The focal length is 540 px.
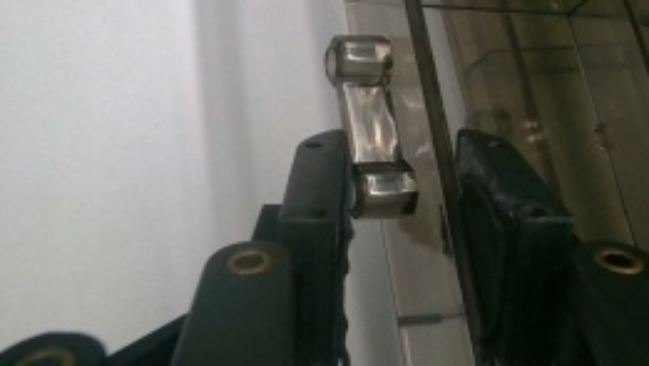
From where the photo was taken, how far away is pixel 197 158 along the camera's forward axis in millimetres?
154

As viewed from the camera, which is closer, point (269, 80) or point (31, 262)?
point (31, 262)

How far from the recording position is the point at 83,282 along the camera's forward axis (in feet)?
0.462

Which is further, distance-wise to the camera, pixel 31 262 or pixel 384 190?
pixel 31 262

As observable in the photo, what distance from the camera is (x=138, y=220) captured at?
147 mm

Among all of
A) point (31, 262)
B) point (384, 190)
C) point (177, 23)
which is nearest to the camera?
point (384, 190)

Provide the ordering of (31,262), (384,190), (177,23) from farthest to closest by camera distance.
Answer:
(177,23), (31,262), (384,190)

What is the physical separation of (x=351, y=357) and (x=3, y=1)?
0.140 m

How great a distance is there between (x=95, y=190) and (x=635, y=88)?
5.25 inches

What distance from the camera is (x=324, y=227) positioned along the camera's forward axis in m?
0.073

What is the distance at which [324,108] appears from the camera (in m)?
0.166

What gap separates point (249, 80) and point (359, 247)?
5.9cm

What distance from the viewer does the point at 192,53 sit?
0.532 ft

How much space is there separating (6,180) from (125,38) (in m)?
0.050

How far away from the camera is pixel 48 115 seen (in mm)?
149

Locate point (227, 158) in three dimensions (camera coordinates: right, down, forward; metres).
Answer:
(-0.027, -0.007, 0.156)

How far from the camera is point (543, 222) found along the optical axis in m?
0.070

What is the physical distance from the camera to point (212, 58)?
16.3 centimetres

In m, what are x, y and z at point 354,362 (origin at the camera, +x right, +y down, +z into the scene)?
(0.008, 0.048, 0.149)

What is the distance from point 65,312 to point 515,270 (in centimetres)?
11.3

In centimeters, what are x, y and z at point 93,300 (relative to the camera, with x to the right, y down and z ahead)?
(-5.7, 2.9, 14.1)

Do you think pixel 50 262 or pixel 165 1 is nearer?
pixel 50 262

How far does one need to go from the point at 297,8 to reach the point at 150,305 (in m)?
0.099
